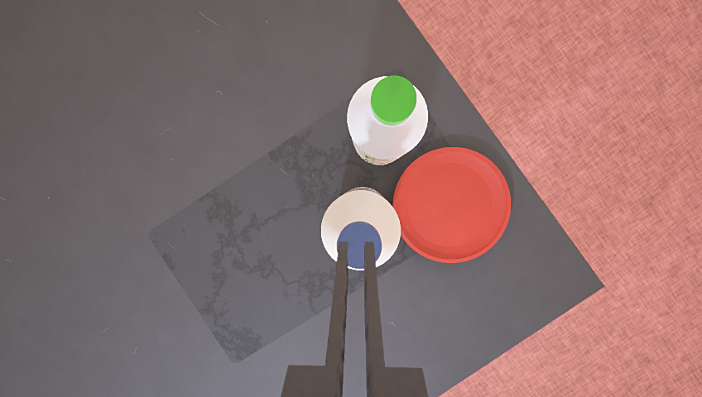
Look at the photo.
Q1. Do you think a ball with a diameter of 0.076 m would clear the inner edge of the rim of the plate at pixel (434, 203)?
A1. yes

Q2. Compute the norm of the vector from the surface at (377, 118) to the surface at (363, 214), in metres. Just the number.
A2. 0.070

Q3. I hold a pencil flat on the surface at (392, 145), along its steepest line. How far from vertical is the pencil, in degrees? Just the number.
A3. 28

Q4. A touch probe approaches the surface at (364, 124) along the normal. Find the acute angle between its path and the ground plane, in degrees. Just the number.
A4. 28

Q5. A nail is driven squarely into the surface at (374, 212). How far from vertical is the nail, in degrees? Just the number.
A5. 63

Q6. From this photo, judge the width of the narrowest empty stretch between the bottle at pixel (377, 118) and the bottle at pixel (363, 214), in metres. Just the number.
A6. 0.031

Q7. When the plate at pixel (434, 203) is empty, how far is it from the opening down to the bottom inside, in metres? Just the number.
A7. 0.008

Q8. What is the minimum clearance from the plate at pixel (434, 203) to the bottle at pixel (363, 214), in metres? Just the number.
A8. 0.005

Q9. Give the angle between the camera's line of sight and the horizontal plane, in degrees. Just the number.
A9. 86

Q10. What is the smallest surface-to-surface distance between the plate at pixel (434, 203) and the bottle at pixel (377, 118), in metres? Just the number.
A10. 0.017

